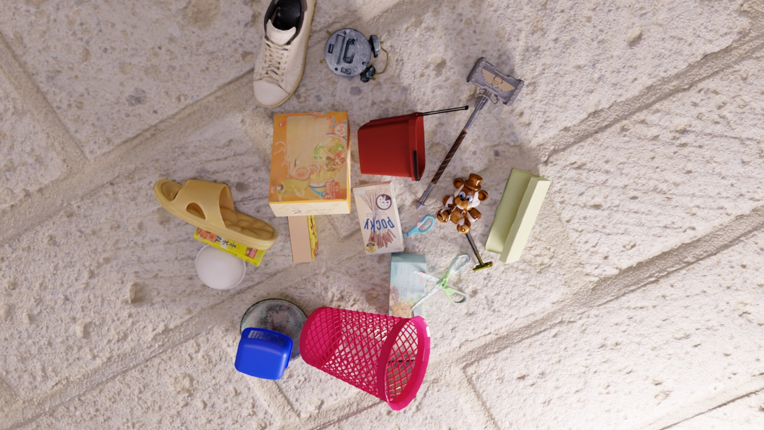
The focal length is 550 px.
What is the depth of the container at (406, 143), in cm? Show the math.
Opposite edges: (367, 122), (468, 108)
True size ≈ 19.2 cm
Size in pixels = √((468 - 367)² + (122 - 108)²) = 102 px
Depth = focal length · true size / size in pixels = 550 · 19.2 / 102 = 103.5 cm
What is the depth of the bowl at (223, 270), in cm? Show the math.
Opposite edges: (195, 259), (242, 279)
True size ≈ 11.0 cm
Size in pixels = √((242 - 195)² + (279 - 259)²) = 51 px
Depth = focal length · true size / size in pixels = 550 · 11.0 / 51 = 118.6 cm
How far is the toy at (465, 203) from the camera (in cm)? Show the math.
Opposite edges: (479, 175), (453, 223)
True size ≈ 11.0 cm
Size in pixels = √((479 - 453)² + (223 - 175)²) = 55 px
Depth = focal length · true size / size in pixels = 550 · 11.0 / 55 = 110.0 cm
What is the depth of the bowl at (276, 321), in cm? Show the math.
Opposite edges: (240, 321), (300, 354)
True size ≈ 15.0 cm
Size in pixels = √((300 - 240)² + (354 - 321)²) = 68 px
Depth = focal length · true size / size in pixels = 550 · 15.0 / 68 = 121.3 cm
